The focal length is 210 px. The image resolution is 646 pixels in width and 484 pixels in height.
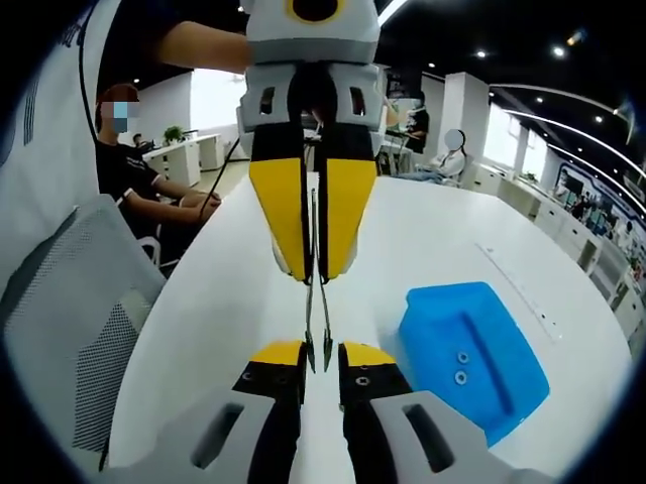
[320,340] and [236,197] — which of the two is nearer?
[320,340]

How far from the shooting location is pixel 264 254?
0.312 m

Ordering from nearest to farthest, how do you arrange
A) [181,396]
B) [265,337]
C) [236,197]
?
[181,396], [265,337], [236,197]

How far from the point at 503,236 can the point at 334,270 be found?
0.609 metres

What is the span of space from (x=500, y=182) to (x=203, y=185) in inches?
172.31

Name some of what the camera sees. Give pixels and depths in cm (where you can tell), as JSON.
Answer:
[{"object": "container", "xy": [495, 333], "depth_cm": 17.1}, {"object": "seated person", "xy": [131, 170]}, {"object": "mesh chair", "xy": [71, 323]}]

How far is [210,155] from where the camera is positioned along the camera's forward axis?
3.385 meters

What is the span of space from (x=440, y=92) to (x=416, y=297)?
16.683 feet

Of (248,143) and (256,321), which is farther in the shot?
(256,321)

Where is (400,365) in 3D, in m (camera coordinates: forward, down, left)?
(0.176, 0.116, -0.074)

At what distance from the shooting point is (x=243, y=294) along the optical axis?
240 millimetres

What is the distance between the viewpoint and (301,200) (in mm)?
78

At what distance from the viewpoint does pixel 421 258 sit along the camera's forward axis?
1.080 ft

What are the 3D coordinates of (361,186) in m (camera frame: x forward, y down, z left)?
(0.080, -0.024, -0.014)

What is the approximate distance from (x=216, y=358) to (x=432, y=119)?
4.959 metres

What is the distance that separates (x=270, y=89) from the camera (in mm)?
90

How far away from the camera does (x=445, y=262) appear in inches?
12.79

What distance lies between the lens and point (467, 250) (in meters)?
0.361
